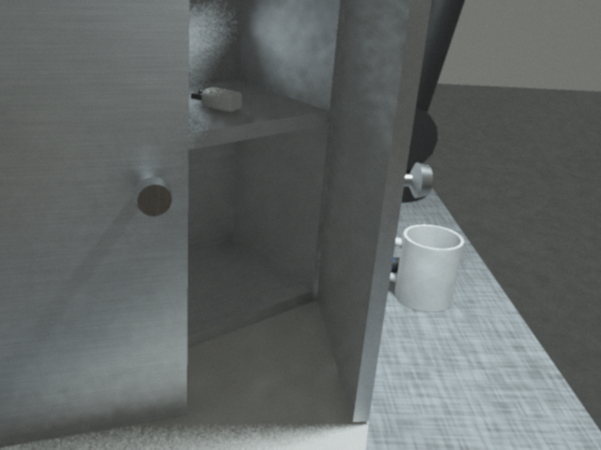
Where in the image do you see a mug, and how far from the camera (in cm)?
(427, 267), 75.1 cm

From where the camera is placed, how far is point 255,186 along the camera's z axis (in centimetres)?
80.5

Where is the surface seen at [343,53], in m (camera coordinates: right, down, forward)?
(0.041, -0.167, 0.648)

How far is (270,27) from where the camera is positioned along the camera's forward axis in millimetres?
720

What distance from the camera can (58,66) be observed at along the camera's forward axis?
42.1 centimetres

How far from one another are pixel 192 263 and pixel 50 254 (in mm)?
336

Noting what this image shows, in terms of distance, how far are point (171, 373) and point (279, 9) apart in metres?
0.39

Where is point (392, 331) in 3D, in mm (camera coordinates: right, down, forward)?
(101, 116, 731)

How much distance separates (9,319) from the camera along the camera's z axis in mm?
481

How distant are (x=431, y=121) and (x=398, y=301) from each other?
0.36 metres

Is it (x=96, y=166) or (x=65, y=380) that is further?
(x=65, y=380)

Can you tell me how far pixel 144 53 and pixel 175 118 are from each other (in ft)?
0.16

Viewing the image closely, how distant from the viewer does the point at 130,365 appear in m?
0.53

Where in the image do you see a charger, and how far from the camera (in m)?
(219, 98), 0.644 m

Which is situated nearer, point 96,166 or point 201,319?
point 96,166

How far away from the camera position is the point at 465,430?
1.948 feet

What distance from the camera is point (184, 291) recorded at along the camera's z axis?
0.52m

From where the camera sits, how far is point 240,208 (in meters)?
0.84
